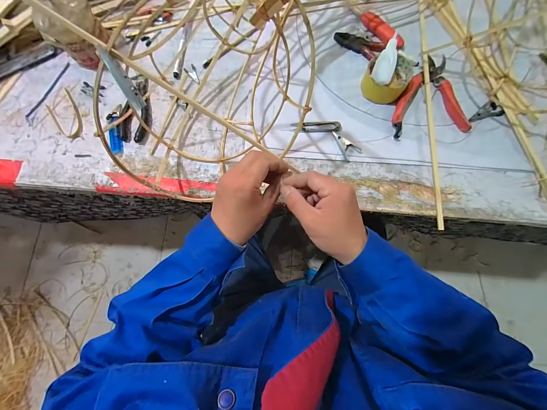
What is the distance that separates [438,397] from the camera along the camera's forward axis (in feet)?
0.680

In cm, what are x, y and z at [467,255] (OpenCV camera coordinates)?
(87.1, 22.6, 112.8)

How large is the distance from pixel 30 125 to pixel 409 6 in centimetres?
82.2

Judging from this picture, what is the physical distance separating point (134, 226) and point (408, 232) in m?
1.242

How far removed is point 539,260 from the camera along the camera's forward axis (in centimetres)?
100.6

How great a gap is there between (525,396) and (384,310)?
141 mm

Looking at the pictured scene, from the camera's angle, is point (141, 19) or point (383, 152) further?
point (141, 19)

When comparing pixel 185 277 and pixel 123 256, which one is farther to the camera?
pixel 123 256

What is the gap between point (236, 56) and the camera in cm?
52.7

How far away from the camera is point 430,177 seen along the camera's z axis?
17.87 inches

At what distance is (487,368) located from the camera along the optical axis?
10.37 inches

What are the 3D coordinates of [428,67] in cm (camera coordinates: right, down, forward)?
(29.9, -26.7, 48.6)

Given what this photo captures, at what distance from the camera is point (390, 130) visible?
1.569 ft

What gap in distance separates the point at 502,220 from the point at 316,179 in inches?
15.13

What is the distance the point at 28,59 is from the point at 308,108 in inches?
24.72

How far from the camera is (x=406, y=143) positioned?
47.0cm

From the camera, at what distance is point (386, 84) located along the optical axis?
1.478ft

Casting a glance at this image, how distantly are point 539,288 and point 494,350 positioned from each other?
120.9 centimetres

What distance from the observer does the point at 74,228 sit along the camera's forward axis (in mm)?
1227

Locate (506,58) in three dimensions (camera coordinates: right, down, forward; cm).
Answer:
(45.9, -28.9, 49.5)

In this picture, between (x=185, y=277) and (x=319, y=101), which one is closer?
(x=185, y=277)

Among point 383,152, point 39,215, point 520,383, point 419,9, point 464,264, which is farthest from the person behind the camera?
point 464,264

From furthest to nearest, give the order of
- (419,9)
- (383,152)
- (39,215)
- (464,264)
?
(464,264), (39,215), (419,9), (383,152)
